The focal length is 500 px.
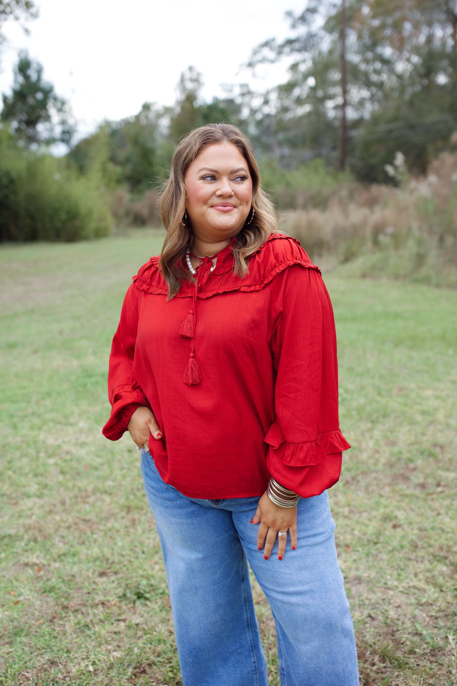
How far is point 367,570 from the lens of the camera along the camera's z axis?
91.1 inches

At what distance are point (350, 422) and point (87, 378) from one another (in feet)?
8.40

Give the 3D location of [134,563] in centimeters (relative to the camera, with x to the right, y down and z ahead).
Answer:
(-46, 108, 244)

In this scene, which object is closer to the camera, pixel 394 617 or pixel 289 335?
pixel 289 335

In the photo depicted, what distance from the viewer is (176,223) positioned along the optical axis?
4.54 feet

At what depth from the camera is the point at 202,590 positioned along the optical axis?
54.9 inches

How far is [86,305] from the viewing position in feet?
26.8

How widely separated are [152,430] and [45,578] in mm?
1418

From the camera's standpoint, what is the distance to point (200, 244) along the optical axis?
1.43m

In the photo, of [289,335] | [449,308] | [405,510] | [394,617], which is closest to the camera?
[289,335]

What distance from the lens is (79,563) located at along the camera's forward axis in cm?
245

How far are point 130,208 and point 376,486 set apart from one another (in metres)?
29.2

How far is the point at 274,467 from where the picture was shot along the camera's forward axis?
1179 millimetres

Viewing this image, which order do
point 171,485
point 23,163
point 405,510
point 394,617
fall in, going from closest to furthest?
1. point 171,485
2. point 394,617
3. point 405,510
4. point 23,163

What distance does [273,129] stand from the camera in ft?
115

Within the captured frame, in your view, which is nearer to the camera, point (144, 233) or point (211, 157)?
point (211, 157)

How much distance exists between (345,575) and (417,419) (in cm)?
174

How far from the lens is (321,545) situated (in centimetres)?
122

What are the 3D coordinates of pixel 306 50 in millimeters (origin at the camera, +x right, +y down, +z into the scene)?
(5058, -19013, 32188)

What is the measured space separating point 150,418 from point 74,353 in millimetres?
4454

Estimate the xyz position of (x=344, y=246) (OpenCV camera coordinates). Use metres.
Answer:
(2.36, -1.96, 10.09)

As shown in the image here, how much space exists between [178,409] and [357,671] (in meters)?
0.78
